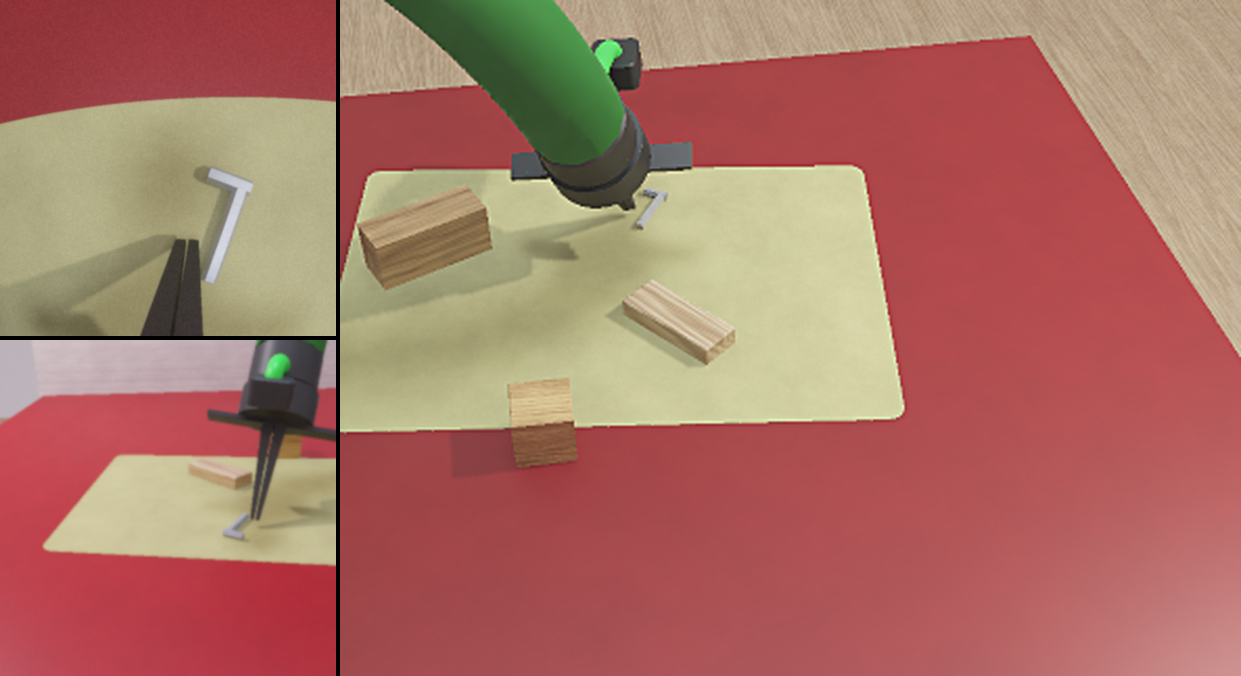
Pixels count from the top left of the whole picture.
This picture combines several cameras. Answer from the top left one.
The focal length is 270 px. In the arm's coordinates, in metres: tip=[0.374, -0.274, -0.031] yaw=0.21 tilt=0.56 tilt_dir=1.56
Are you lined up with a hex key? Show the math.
Hex key: at (226, 220)
Spot straight below the gripper: (186, 240)
Gap right in the picture: about 0.016 m
Gap up in the picture: about 0.009 m
Picture right, in the arm's axes = (cos(yaw), sin(yaw)) = (cos(0.21), sin(0.21)) = (0.978, 0.208)
Picture up, in the arm's axes = (-sin(yaw), cos(yaw)) = (-0.208, 0.978)
Move = gap right * picture right + gap up * picture up = 0.016 * (0.978, 0.208) + 0.009 * (-0.208, 0.978) = (0.014, 0.012) m
New position = tip + move = (0.374, -0.274) + (0.014, 0.012) = (0.388, -0.262) m
Length of the move = sqrt(0.014^2 + 0.012^2) = 0.018 m
Lined up (within 0.02 m)? 0.018 < 0.02, so yes
